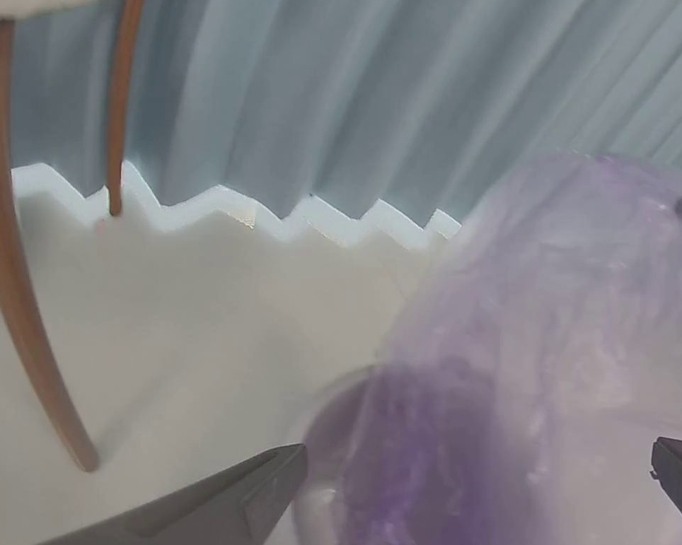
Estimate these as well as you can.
[request] Can you tell me which is farther away, pixel <206, 211> or pixel <349, 360>?
[reply] Pixel <206, 211> lies farther out.
[request] I'd like the distance from the camera to pixel <489, 112>. I need it in cm.
[reply] Looks like 72.8 centimetres.
[request] Depth estimate for pixel <279, 135>, please. I need it in cm.
[reply] 66.3 centimetres, roughly.
[request] hey which is further back, pixel <380, 231> or pixel <232, 111>
[reply] pixel <380, 231>
[request] Give me the range from the camera to pixel <650, 124>. I need it in cm.
[reply] Estimated at 94.0 centimetres.
[request] How far is pixel <380, 231> away from pixel <650, 124>? I need it in cm.
[reply] I get 107.8 centimetres.
